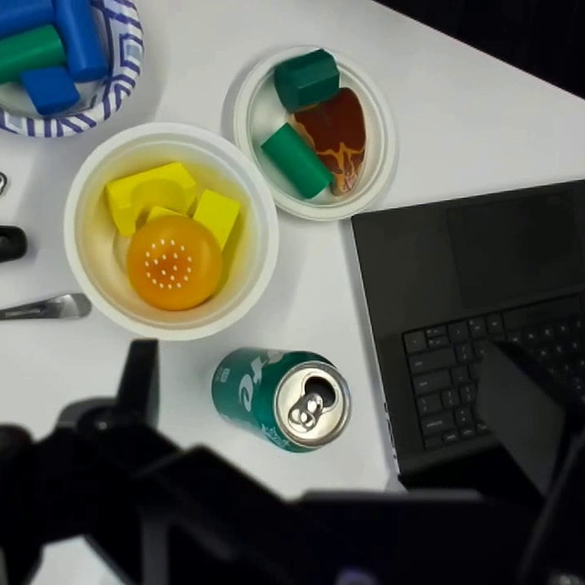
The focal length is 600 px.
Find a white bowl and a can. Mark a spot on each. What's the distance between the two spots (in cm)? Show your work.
White bowl: at (153, 145), depth ≈ 41.8 cm
Can: at (279, 391), depth ≈ 36.7 cm
Difference in the image plane ≈ 18.4 cm
Depth difference = 41.8 − 36.7 = 5.1 cm
Distance = √(difference in the image plane² + depth difference²) = √(18.4² + 5.1²) = 19.1 cm
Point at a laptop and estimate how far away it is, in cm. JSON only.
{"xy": [525, 266], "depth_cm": 56.6}
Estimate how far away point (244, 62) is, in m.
0.51
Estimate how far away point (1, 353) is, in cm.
44.2
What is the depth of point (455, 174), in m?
0.56
